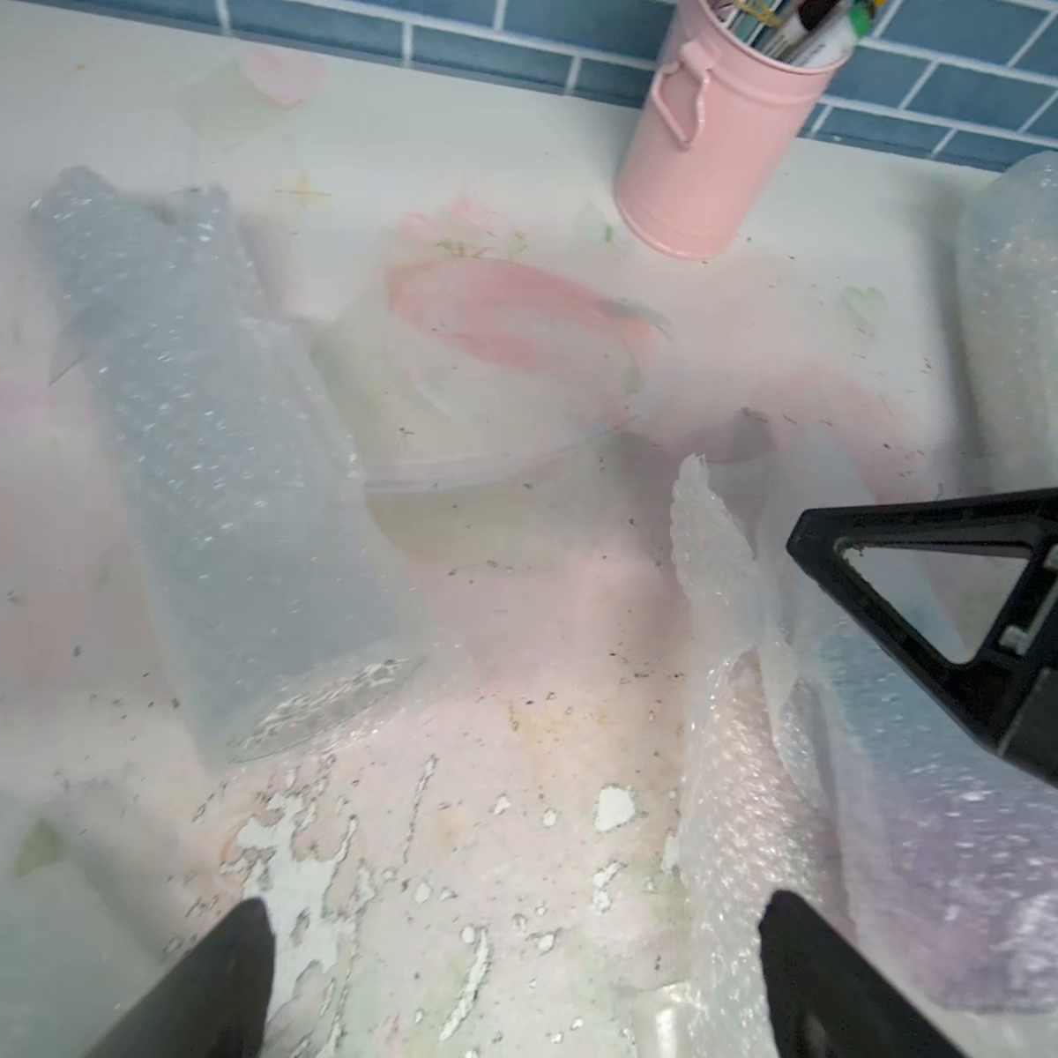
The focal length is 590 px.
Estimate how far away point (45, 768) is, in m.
0.241
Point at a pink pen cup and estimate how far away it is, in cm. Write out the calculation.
Position in the image: (707, 155)
Endpoints: (644, 107), (775, 168)
Size in the image = sqrt((775 - 644)**2 + (168 - 107)**2) = 145 px
Real size ~ 8.6 cm
Depth = focal length * real size / size in the image = 590 * 8.6 / 145 = 35.0 cm
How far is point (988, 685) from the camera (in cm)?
13.8
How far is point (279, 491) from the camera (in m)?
0.216
